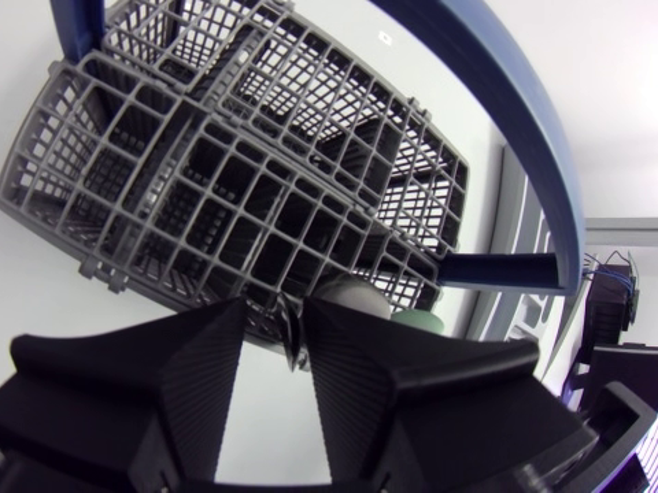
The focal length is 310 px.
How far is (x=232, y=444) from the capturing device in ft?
0.784

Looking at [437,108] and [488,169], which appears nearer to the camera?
[437,108]

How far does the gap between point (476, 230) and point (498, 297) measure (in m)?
0.096

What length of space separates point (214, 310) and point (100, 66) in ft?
0.349

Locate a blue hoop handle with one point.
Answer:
(507, 125)

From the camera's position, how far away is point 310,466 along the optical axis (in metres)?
0.285

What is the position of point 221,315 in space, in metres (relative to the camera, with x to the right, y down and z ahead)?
(-0.028, 0.019, 0.077)

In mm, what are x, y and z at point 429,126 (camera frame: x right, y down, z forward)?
(62, -69, 169)

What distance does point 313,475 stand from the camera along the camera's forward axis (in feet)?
0.947

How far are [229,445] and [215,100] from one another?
0.928 ft

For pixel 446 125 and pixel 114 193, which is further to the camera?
pixel 446 125

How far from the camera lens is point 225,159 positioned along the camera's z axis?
0.109m

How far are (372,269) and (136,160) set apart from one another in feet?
0.370

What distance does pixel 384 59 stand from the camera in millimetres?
308

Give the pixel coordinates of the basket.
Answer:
[193,180]

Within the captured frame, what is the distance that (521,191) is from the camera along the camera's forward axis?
1.253ft

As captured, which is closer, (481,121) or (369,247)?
(369,247)

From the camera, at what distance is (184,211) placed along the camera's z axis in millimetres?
198

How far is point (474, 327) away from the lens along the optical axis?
38.0 centimetres
